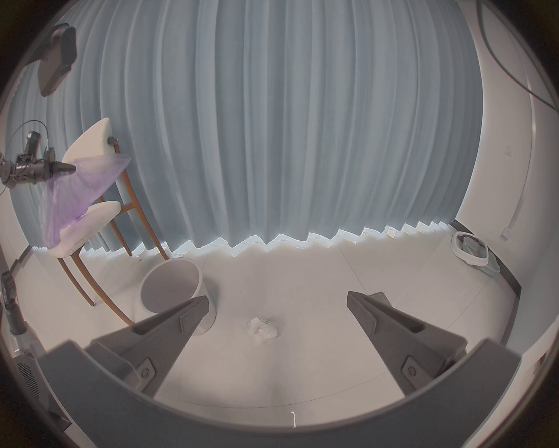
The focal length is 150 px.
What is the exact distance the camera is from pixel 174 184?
0.580 m

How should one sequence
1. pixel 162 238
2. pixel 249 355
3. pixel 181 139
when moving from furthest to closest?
1. pixel 162 238
2. pixel 181 139
3. pixel 249 355

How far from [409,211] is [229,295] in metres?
1.126

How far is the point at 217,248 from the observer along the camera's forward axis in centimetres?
84.0

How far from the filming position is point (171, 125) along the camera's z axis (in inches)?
17.99

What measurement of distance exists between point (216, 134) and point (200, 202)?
1.129 feet

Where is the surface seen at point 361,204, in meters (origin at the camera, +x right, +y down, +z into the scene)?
(0.462, -0.107, 0.770)

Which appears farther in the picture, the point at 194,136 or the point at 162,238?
the point at 162,238

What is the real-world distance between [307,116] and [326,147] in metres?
0.157

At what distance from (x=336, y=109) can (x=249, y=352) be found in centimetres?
97.6

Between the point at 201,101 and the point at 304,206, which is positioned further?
the point at 304,206

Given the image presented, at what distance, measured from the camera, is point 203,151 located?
0.591 meters

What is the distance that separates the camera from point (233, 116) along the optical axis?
523 mm

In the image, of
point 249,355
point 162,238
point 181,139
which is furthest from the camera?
point 162,238

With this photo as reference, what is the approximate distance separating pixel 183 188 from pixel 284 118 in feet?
1.771

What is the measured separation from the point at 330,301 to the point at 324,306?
1.28 inches

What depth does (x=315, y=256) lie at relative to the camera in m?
0.764

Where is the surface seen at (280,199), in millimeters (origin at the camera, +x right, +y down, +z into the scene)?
(8, -126, 758)

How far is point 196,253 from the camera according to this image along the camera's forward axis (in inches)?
31.64

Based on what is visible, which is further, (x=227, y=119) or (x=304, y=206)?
(x=304, y=206)

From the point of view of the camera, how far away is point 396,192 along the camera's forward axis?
2.333 ft

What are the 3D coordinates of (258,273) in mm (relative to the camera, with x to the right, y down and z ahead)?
(-93, 233, 694)

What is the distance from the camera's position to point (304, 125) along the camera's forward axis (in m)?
0.547
